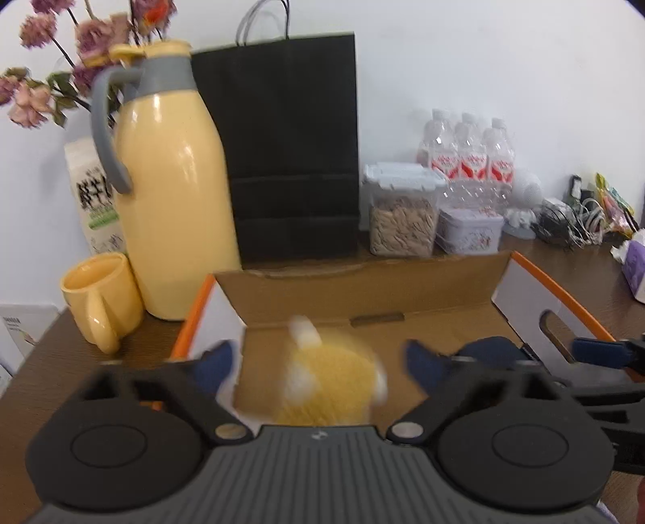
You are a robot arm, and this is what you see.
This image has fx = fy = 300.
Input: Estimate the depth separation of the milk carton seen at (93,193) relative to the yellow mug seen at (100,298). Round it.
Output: The milk carton seen at (93,193) is 3 inches farther back.
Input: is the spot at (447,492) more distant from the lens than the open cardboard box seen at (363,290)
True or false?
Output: False
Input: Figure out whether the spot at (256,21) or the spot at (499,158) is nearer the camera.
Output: The spot at (256,21), by the look of it.
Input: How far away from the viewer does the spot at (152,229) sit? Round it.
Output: 11 inches from the camera.
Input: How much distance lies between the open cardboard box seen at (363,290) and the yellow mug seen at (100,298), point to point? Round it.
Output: My estimate is 11 inches.
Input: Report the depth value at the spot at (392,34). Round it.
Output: 15 inches.
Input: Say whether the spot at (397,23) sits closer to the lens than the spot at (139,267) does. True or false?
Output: False
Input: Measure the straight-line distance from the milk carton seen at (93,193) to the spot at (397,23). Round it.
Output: Somewhere around 22 inches.
